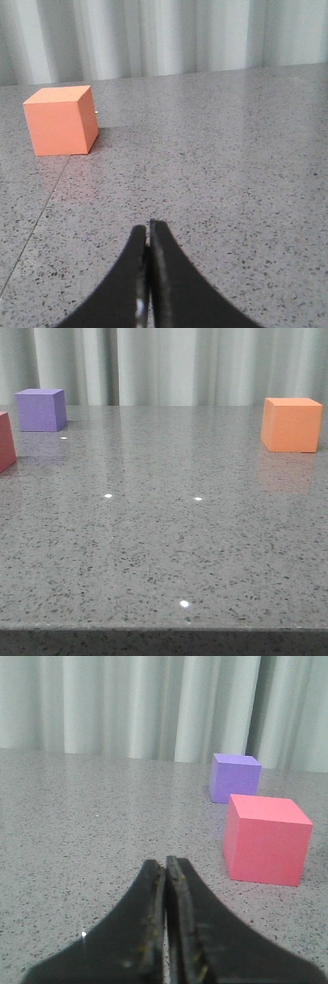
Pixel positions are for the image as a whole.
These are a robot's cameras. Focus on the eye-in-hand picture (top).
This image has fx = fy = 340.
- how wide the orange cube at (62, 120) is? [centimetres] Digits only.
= 8
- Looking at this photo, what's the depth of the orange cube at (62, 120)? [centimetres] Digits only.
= 36
